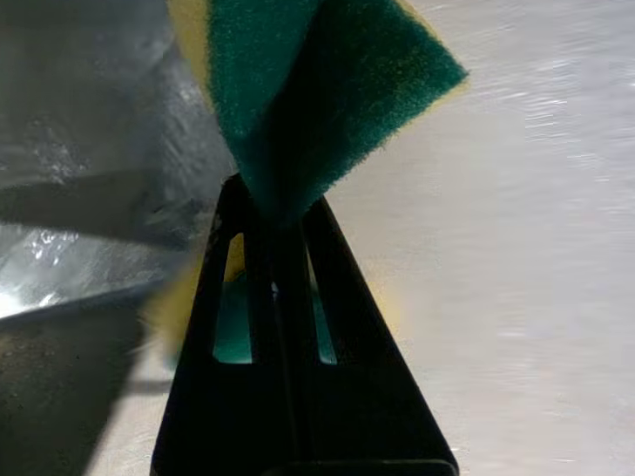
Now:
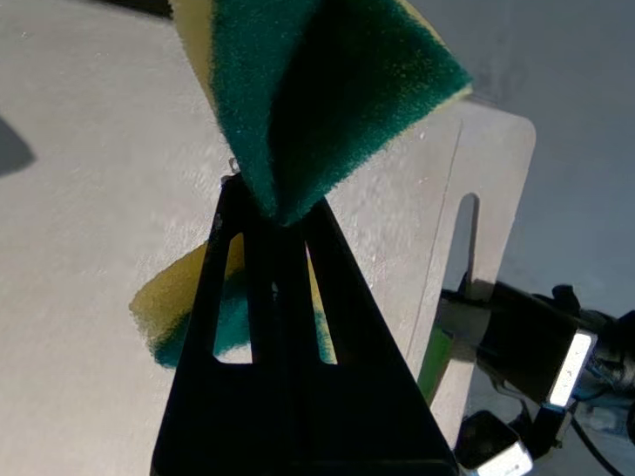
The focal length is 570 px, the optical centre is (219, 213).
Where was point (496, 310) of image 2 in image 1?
out of view
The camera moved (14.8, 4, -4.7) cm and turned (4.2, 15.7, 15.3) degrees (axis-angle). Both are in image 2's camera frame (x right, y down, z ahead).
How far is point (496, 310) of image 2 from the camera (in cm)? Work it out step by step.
Match in image 1: out of view, so can't triangulate
Depth by eye ≈ 34.8 cm
